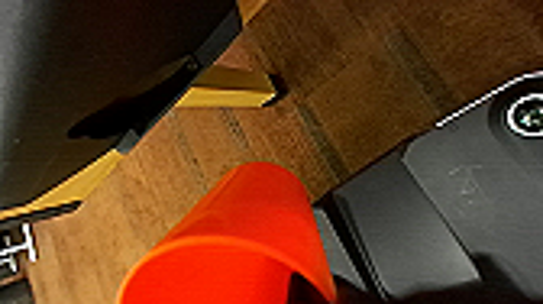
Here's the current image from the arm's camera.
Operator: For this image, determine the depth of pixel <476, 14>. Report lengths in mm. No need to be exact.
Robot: roughly 633 mm
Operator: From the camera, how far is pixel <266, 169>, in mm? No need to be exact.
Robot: roughly 154 mm
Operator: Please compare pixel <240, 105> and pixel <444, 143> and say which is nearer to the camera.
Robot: pixel <444, 143>
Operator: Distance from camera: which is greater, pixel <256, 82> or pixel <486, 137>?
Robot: pixel <256, 82>
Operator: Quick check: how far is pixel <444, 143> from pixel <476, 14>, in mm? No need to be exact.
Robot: roughly 392 mm
